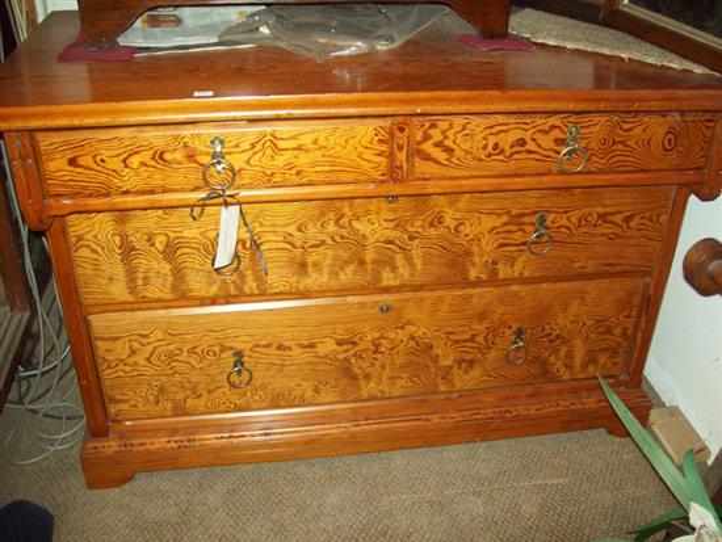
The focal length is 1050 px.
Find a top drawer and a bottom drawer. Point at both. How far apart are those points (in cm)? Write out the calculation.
Top drawer: pixel (196, 150), depth ~ 156.6 cm
Bottom drawer: pixel (361, 345), depth ~ 181.9 cm
Difference across the image ~ 39.7 cm
Depth difference = 181.9 - 156.6 = 25.3 cm
Total distance = sqrt(difference across the image**2 + depth difference**2) = sqrt(39.7**2 + 25.3**2) = 47.1 cm
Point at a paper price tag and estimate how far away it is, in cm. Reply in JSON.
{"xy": [227, 236], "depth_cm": 163.4}
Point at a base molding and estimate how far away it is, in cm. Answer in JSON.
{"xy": [341, 432], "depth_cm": 188.1}
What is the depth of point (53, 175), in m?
1.557
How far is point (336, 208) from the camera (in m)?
1.670
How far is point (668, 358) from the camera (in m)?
2.073
